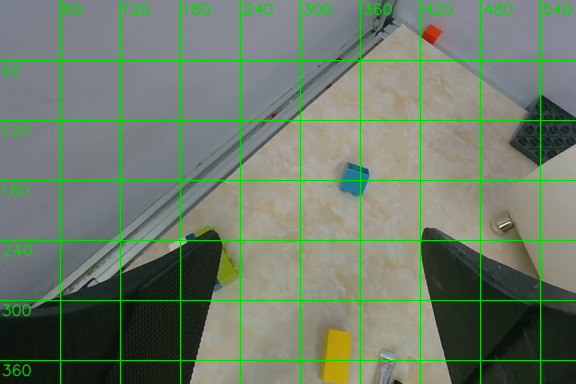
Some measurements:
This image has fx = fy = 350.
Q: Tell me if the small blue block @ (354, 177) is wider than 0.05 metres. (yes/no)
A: no
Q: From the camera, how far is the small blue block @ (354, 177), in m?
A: It's about 0.445 metres away.
